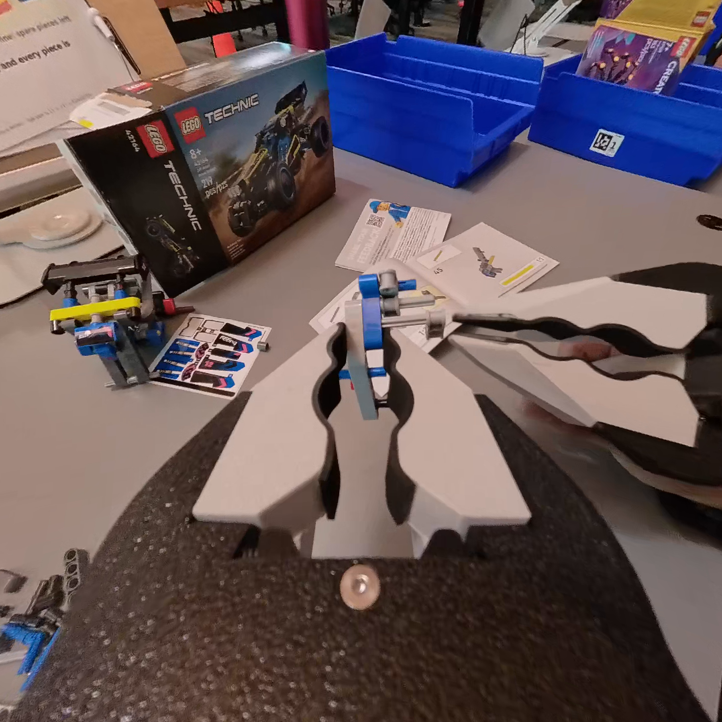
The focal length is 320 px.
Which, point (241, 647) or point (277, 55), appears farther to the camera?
point (277, 55)

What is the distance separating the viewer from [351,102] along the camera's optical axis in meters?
0.457

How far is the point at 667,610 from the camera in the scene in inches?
6.92

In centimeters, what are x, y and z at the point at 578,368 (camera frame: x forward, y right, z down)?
(12.8, 8.7, 0.3)

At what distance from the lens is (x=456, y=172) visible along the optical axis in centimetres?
43.1

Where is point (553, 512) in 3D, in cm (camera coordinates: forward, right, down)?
(6.4, 3.9, 3.1)

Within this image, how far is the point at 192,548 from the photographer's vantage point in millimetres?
58

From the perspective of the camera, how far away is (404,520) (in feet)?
0.264

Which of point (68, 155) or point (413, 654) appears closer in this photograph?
point (413, 654)

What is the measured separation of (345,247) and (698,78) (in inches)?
27.75

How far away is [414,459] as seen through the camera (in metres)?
0.075

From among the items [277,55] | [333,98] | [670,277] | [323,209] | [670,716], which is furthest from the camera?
[333,98]

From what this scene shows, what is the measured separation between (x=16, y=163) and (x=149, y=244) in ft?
0.360

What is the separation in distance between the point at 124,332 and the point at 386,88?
419 millimetres

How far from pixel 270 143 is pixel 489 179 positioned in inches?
12.36

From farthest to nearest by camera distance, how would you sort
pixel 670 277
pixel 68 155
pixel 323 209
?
pixel 323 209, pixel 68 155, pixel 670 277

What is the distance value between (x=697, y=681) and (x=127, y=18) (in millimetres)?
614

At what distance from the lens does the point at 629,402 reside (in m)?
0.128

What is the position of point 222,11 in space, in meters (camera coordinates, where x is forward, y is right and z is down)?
(1.569, -0.658, -1.660)

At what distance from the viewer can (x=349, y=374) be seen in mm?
149

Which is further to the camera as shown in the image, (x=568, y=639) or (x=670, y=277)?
(x=670, y=277)

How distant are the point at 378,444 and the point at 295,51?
1.259ft

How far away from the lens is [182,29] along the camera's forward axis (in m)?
1.346
